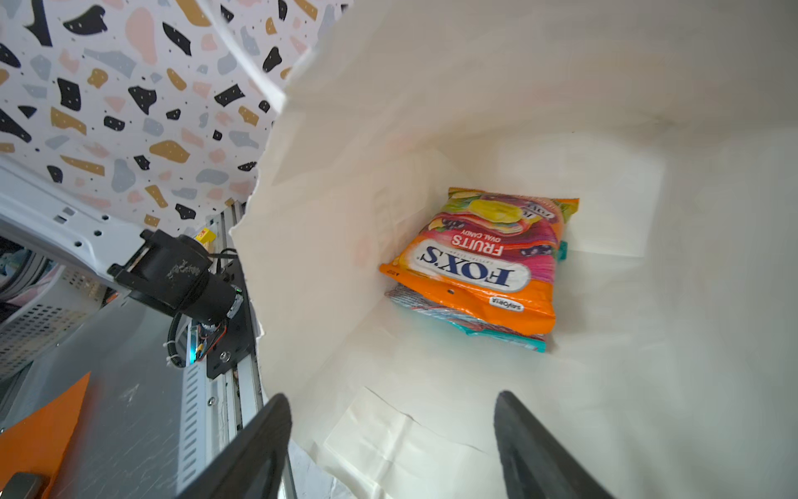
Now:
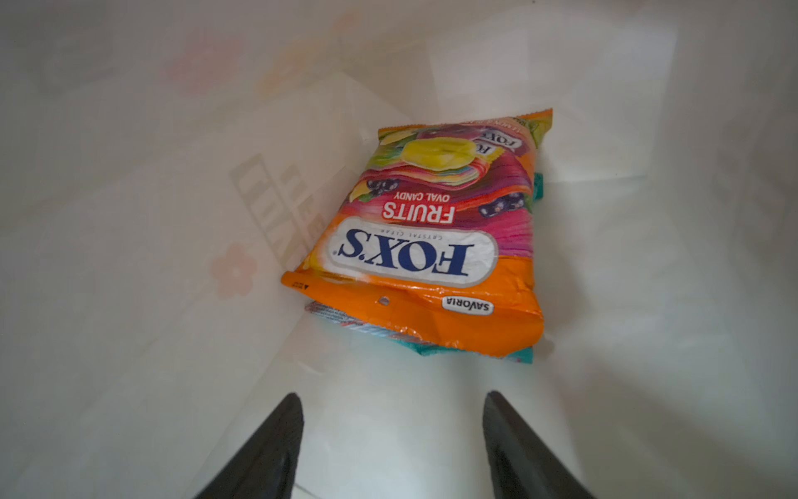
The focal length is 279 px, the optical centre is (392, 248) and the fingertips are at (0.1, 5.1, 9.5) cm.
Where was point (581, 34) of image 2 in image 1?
[603, 157]
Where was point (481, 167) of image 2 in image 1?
[524, 225]
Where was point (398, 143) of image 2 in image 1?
[466, 199]
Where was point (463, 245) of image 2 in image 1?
[506, 270]
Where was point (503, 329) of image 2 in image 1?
[529, 320]
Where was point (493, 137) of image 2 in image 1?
[535, 208]
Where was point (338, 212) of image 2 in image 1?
[419, 234]
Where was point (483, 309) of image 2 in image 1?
[516, 308]
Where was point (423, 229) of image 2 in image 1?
[479, 256]
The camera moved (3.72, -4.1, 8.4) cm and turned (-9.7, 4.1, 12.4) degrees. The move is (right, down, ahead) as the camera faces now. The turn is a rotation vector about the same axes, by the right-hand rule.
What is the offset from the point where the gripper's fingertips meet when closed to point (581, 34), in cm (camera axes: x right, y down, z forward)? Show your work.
Same point in image 1: (603, 157)
Lens distortion: small, but non-square pixels can throw off triangulation
Depth ≈ 16.8 cm
Right of the camera ≈ 11.4 cm
Down from the camera ≈ -12.0 cm
From the fingertips = (right, down, depth) - fingertips = (11.4, -12.0, 16.8) - (0.1, 5.1, 9.5) = (11.3, -17.1, 7.3) cm
If I closed now, would that point be between the fingertips? no
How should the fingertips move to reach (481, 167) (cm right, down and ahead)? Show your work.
Same point in image 1: (524, 225)
Lens distortion: small, but non-square pixels can throw off triangulation
Depth ≈ 18.2 cm
Right of the camera ≈ 5.8 cm
Down from the camera ≈ -4.9 cm
From the fingertips = (right, down, depth) - fingertips = (5.8, -4.9, 18.2) - (0.1, 5.1, 9.5) = (5.7, -10.0, 8.7) cm
If I closed now, would that point be between the fingertips? no
